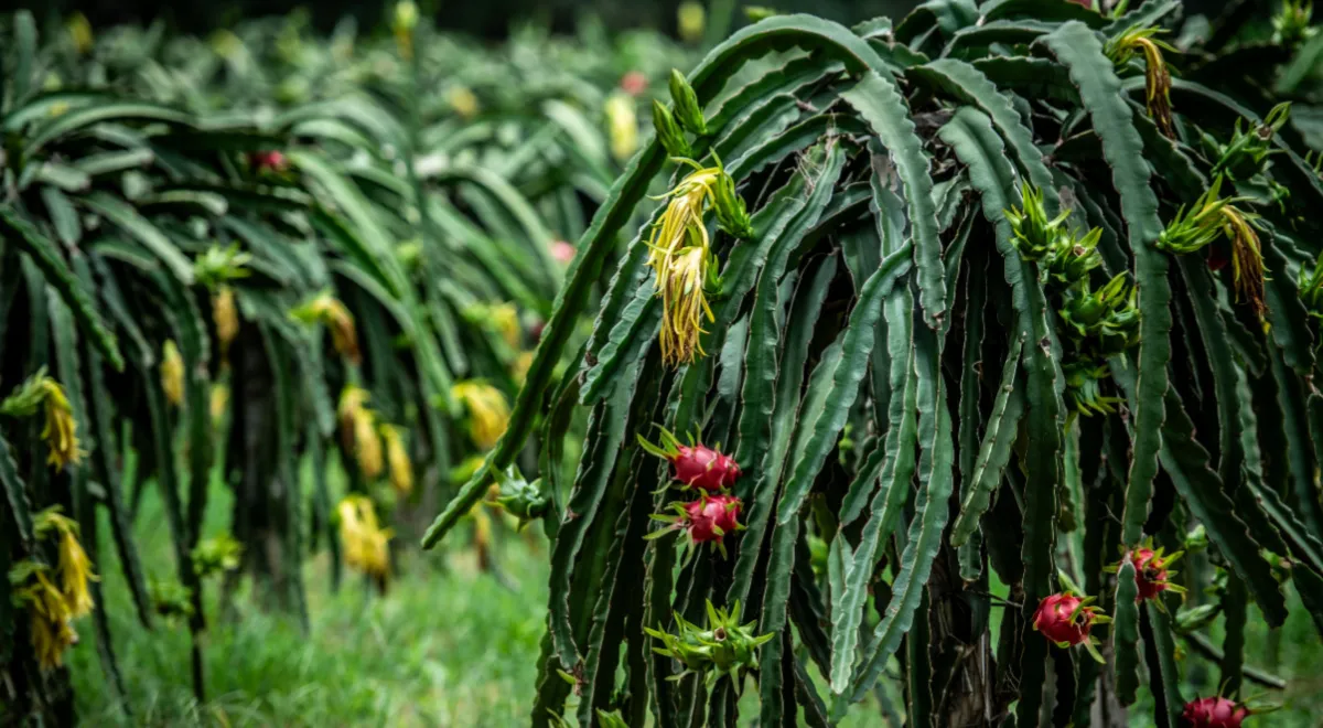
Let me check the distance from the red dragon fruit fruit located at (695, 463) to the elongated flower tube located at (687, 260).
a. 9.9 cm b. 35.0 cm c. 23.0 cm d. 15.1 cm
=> c
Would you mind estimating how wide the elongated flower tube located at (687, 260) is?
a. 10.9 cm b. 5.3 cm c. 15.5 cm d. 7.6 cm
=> d
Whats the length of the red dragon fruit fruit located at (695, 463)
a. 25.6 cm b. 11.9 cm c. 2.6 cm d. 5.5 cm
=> b
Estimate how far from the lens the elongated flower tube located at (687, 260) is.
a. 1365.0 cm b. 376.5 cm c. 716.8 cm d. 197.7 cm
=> d
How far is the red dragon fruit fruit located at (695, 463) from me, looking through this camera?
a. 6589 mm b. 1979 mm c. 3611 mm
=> b
